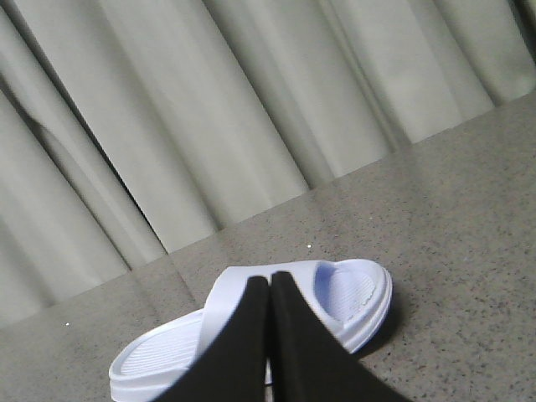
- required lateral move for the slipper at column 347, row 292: Right
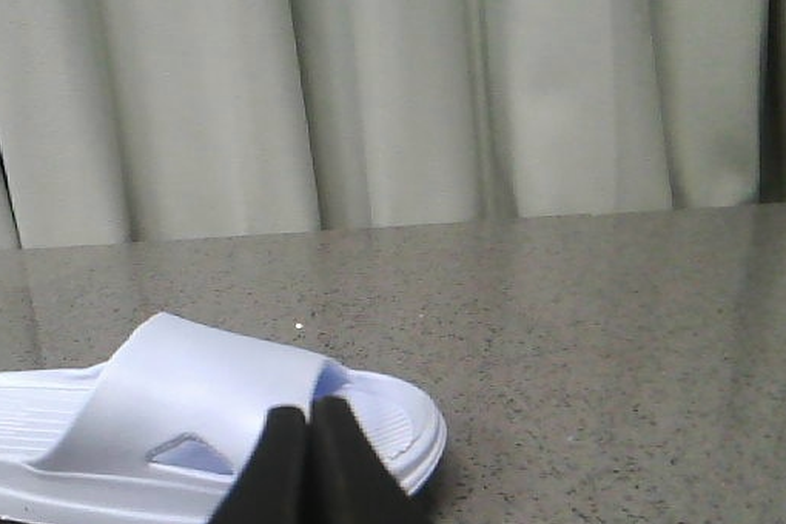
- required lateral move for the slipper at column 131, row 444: Left
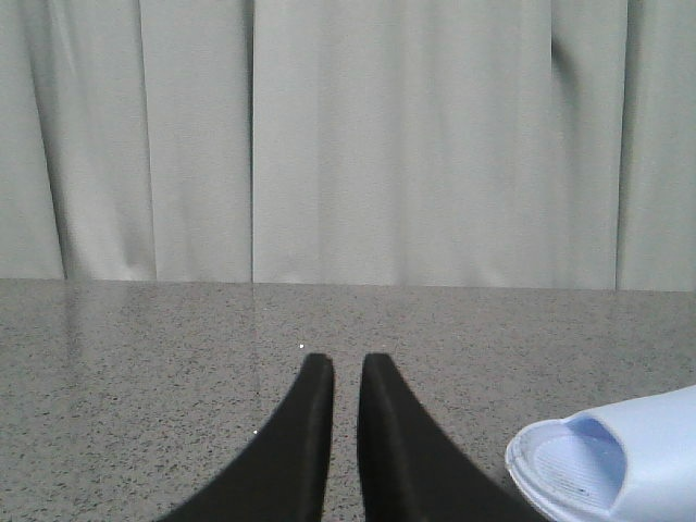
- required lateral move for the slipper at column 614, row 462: Right
